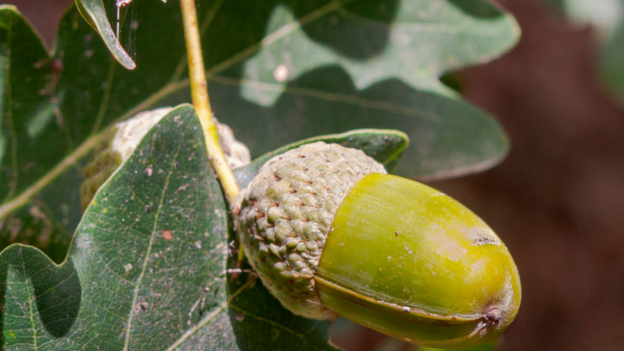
(1) To grasp the acorn at column 375, row 248, what opening width is needed? A rough figure will do.
Solution: approx. 15 mm
(2) What's the overall length of the acorn at column 375, row 248? A rough figure will do.
Solution: approx. 29 mm
(3) How far is the acorn cap at column 298, row 218 from me, looking through this camera? A rough figure will do.
Solution: approx. 108 mm
(4) Actual length of the acorn cap at column 298, row 218, please. A rough figure will do.
Solution: approx. 16 mm
